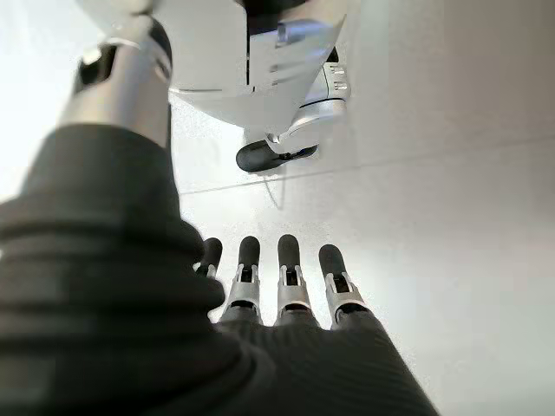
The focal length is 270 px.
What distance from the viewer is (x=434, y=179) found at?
0.71 metres

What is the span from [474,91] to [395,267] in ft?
1.61

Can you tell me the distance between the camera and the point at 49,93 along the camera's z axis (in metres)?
0.66

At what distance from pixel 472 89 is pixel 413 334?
65.5 cm

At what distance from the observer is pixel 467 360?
2.471ft

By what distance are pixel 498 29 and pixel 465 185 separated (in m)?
0.40

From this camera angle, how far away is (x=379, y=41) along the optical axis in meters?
0.68

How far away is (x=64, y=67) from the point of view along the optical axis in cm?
65.4

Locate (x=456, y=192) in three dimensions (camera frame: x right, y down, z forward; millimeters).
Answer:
(512, 3, 718)

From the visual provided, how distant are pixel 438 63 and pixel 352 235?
18.76 inches

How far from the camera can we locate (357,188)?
69.9 centimetres

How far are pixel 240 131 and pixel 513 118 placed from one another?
2.302 feet

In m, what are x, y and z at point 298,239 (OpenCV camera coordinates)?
(0.104, 0.124, 0.701)

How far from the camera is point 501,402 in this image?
762 mm

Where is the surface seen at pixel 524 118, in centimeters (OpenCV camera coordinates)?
(68.3, -18.9, 71.6)

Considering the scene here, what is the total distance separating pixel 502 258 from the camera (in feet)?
2.43

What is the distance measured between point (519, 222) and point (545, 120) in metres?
0.27

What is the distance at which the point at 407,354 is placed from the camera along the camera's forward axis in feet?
2.45
